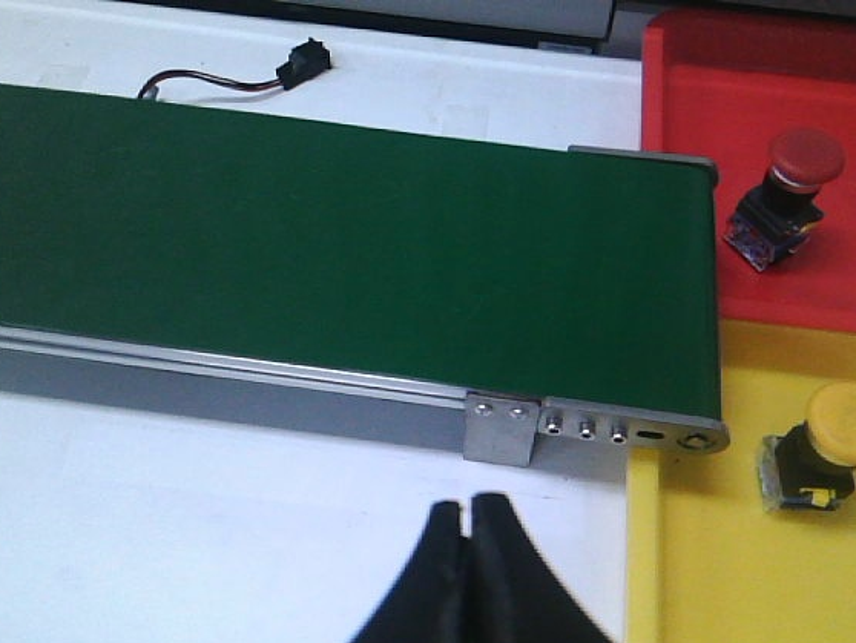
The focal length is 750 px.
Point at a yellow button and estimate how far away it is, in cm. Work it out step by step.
Pixel: (855, 425)
Edges: (854, 384), (854, 465)
Size in the image = 465 - 384 = 81 px
Physical size ~ 3.6 cm
Depth = focal length * physical size / size in the image = 750 * 3.6 / 81 = 33.3 cm
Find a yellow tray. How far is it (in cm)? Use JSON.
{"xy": [790, 622], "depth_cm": 33.9}
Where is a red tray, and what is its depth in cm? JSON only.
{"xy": [732, 77], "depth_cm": 53.5}
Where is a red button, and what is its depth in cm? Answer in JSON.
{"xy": [807, 154], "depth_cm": 38.8}
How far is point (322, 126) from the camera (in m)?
0.407
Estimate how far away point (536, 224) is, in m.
0.374
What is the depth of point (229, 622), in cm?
34.3
